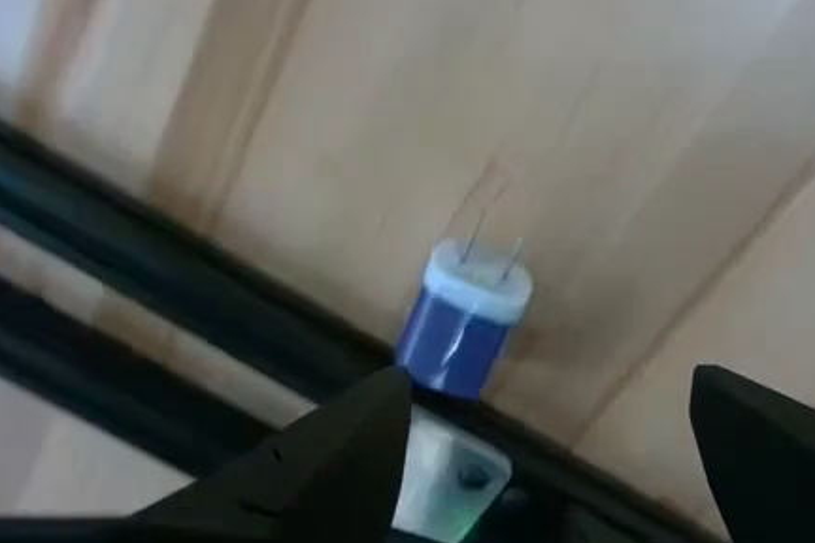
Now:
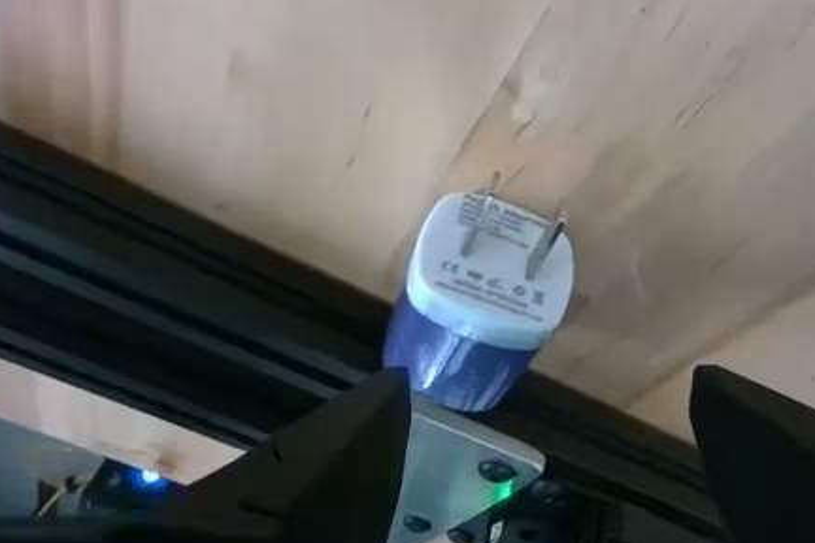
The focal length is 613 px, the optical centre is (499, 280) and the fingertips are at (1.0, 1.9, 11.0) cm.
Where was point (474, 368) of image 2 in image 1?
[468, 347]
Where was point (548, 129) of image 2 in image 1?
[515, 191]
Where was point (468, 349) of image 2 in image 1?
[465, 325]
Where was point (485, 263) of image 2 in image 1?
[477, 267]
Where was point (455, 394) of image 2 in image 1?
[452, 378]
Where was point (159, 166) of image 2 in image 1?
[244, 233]
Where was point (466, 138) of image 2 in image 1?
[465, 198]
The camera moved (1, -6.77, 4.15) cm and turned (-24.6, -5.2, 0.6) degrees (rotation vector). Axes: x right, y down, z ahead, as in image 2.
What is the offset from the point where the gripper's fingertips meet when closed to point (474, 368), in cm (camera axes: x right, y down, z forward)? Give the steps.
Same point in image 1: (468, 347)
Lens distortion: small
Corrected for the turn = (468, 347) rotated by (24.6, 5.2, -0.6) degrees = (524, 76)
Disparity in y = 76 - 368 = -292 px
Pixels from centre = 76 - 280 = -204 px
Depth = (focal length · move down - pixels from centre · move ahead) / disparity = (613 · (-6.77) - (-204) · 4.15) / (-292) = (-4150.01 - (-846.6)) / (-292) = -3303.41 / (-292) = 11.3 cm
Right of the camera = (x - centre x) · depth / focal length = (474 - 499) · 11.3 / 613 = -0.5 cm
Down from the camera = (y - centre y) · depth / focal length = (368 - 280) · 11.3 / 613 = 1.6 cm
Offset = (right, down, depth) - fingertips = (-0.5, 1.6, 11.3) - (1.0, 1.9, 11.0) = (-1.5, -0.3, 0.3) cm
Would closing now pinch that exact spot? yes
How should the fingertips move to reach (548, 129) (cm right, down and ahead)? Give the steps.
Same point in image 1: (515, 191)
Lens distortion: small
Corrected for the turn = (515, 191) rotated by (24.6, 5.2, -0.6) degrees = (577, -119)
Disparity in y = -119 - 129 = -248 px
Pixels from centre = -119 - 280 = -399 px
Depth = (focal length · move down - pixels from centre · move ahead) / disparity = (613 · (-6.77) - (-399) · 4.15) / (-248) = (-4150.01 - (-1655.85)) / (-248) = -2494.16 / (-248) = 10.1 cm
Right of the camera = (x - centre x) · depth / focal length = (548 - 499) · 10.1 / 613 = 0.8 cm
Down from the camera = (y - centre y) · depth / focal length = (129 - 280) · 10.1 / 613 = -2.5 cm
Offset = (right, down, depth) - fingertips = (0.8, -2.5, 10.1) - (1.0, 1.9, 11.0) = (-0.2, -4.4, -0.9) cm
Would closing now pinch that exact spot? no
